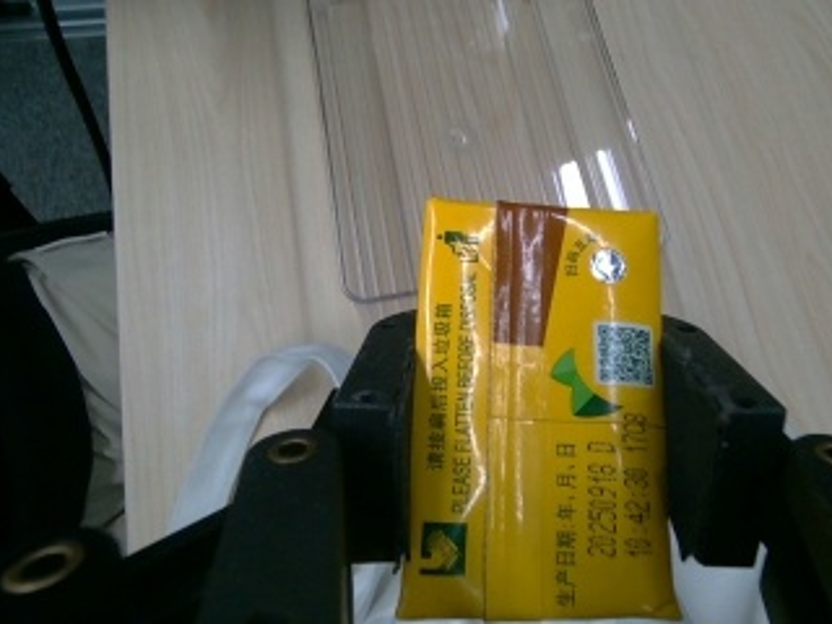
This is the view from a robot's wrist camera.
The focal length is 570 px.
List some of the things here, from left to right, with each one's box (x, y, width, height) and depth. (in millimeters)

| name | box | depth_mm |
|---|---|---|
| white fabric bag | [172, 346, 595, 278] | 269 |
| clear plastic tray | [309, 0, 349, 302] | 379 |

